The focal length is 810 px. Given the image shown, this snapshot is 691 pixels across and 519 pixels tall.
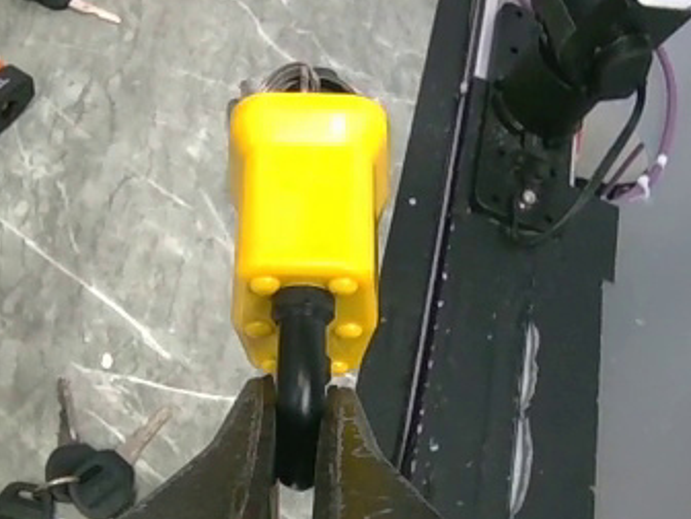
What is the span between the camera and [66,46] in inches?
19.53

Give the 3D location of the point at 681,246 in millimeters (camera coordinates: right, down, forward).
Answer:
(245, -9, 587)

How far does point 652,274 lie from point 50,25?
0.430 meters

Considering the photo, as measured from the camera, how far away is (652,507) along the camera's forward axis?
478 mm

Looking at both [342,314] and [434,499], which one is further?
[434,499]

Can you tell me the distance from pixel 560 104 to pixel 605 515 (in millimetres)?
266

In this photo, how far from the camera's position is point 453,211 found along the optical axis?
0.535 m

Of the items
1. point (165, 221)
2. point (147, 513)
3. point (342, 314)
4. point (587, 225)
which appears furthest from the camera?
point (587, 225)

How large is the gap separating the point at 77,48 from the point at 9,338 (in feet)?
0.635

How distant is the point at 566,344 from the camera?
51.1cm

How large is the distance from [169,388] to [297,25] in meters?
0.278

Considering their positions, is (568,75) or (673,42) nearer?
(568,75)

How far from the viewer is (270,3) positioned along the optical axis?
1.864ft

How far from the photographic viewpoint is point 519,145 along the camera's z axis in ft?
1.868

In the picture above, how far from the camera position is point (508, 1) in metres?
0.647

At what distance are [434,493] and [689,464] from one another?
18.1cm

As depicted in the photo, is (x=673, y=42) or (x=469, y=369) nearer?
(x=469, y=369)

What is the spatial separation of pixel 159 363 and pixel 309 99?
0.311 m

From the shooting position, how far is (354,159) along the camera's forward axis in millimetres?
136

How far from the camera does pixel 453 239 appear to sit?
52.4 cm

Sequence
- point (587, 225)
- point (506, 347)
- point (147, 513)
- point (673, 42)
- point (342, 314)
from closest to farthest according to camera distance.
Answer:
point (147, 513), point (342, 314), point (506, 347), point (587, 225), point (673, 42)

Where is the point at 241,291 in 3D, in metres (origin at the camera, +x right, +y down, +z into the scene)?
(-0.017, 0.005, 0.131)

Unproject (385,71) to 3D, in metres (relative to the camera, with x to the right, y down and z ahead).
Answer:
(0.028, -0.132, 0.575)
